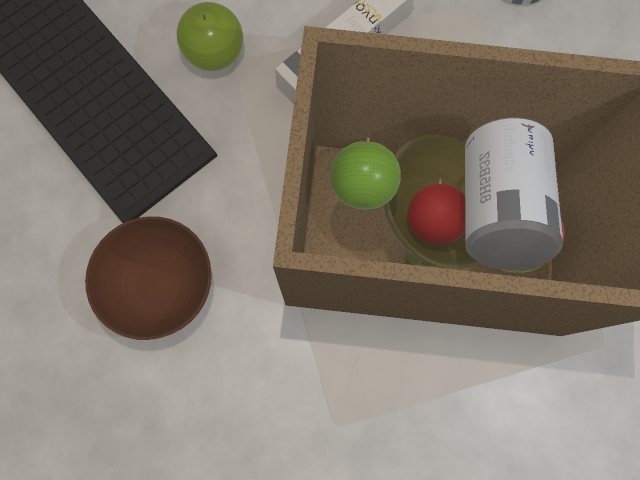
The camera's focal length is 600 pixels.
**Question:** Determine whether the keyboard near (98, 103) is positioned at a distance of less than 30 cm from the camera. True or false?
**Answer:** False.

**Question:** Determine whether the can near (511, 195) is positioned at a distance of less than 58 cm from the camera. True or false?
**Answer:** True.

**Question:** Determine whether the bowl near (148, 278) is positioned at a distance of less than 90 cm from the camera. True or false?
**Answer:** True.

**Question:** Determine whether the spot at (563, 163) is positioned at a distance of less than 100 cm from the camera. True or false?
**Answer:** True.

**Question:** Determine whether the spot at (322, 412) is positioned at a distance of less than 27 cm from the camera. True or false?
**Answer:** False.

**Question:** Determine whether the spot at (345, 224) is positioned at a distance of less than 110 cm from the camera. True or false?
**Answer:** True.

